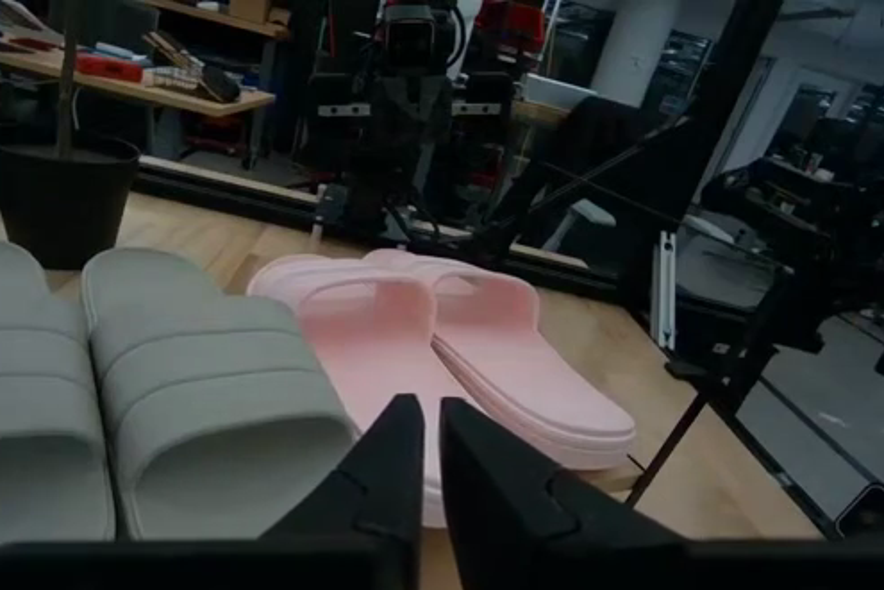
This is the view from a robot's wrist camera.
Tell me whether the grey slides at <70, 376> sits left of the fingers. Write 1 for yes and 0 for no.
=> 1
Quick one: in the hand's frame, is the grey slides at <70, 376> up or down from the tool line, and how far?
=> 1.1 inches down
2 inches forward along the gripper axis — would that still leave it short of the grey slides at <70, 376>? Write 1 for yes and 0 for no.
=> 1
